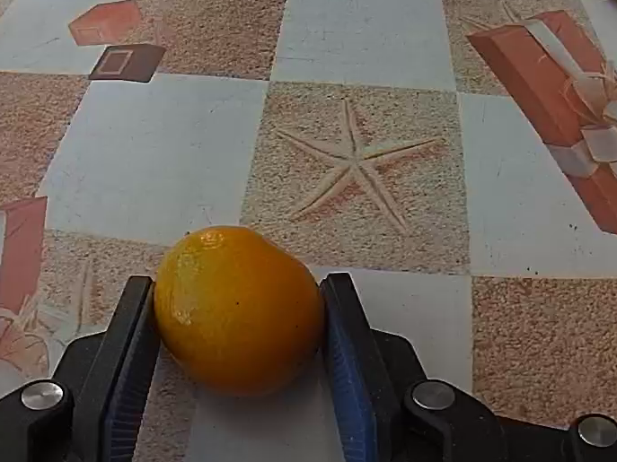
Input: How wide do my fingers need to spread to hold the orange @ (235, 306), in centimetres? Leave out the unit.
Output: 3.5
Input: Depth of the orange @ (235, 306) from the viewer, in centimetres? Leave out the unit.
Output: 10.0
